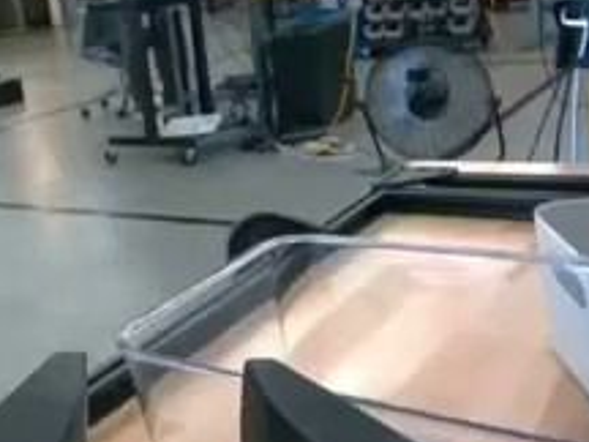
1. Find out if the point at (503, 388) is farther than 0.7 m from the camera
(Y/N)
N.
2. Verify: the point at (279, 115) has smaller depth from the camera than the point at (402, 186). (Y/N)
N.
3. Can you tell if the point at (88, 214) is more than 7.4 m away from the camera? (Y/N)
N.
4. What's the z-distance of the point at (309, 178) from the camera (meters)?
3.32
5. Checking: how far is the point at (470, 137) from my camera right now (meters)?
3.23
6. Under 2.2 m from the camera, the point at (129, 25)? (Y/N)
N.
